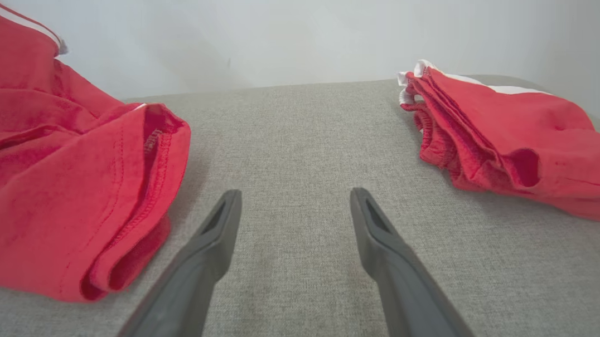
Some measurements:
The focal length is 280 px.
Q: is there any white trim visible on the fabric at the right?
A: Yes, there's white trim along its top edge.
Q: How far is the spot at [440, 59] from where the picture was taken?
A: ~50.9 centimetres
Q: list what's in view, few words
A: red cloth items, grey fabric surface, pale wall, two gripper fingers
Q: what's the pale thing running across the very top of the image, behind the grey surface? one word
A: wall
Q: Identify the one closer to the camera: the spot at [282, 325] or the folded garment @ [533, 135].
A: The spot at [282, 325]
